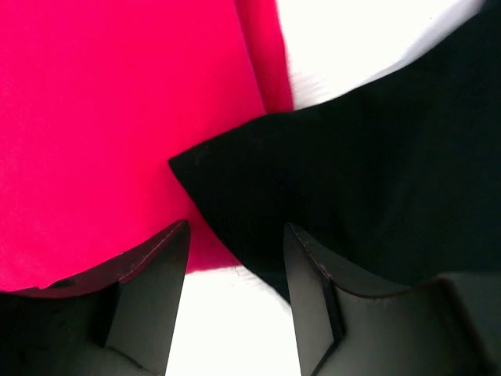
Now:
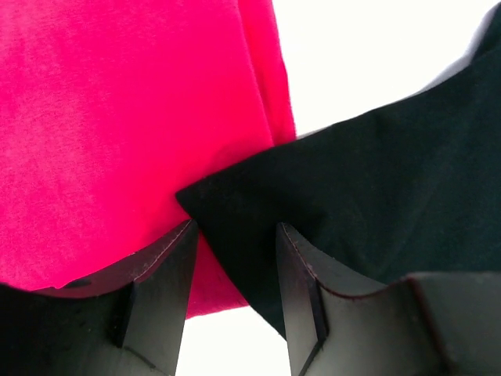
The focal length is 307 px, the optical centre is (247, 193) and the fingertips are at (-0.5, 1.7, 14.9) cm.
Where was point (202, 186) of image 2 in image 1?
[197, 151]
